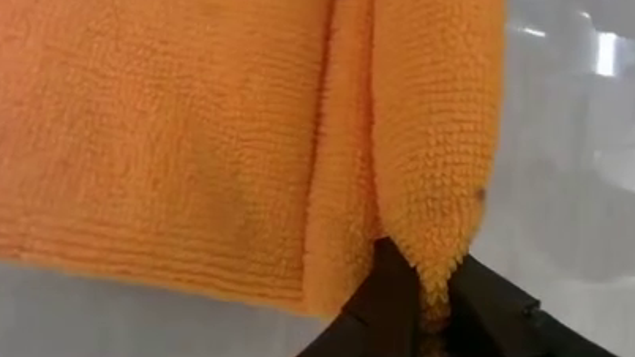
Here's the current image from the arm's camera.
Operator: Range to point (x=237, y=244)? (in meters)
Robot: 0.117
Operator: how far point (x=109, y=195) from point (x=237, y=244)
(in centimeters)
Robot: 2.8
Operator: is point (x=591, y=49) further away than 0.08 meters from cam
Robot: yes
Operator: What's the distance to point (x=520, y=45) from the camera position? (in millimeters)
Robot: 149
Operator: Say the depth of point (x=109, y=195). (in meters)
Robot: 0.112
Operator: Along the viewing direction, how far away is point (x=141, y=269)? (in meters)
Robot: 0.113
